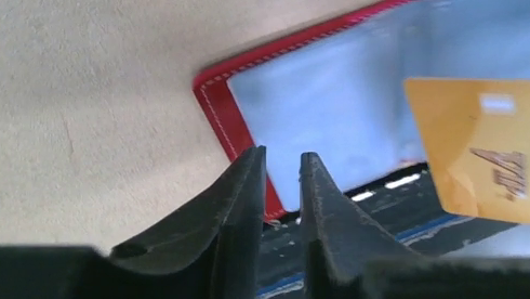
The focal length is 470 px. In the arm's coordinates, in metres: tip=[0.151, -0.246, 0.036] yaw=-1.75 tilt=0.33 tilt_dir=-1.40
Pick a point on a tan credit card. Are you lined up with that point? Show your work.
Tan credit card: at (501, 127)
Spot straight below the gripper: (259, 98)
Offset right in the image ≈ 0.064 m
Offset up in the image ≈ 0.015 m, after correcting for the viewing angle (in raw pixels, the point is below the landing spot)
Image right, in the arm's axes = (cos(yaw), sin(yaw)) = (cos(-1.75), sin(-1.75)) = (-0.178, -0.984)
Image up, in the arm's axes = (-sin(yaw), cos(yaw)) = (0.984, -0.178)
Move = offset right × image right + offset up × image up = 0.064 × (-0.178, -0.984) + 0.015 × (0.984, -0.178) = (0.003, -0.066) m
Goal = tip + move = (0.151, -0.246) + (0.003, -0.066) = (0.154, -0.312) m
Distance to move = √(0.003² + (-0.066)²) = 0.066 m
Lined up (within 0.02 m)? 0.066 ≥ 0.02, so no
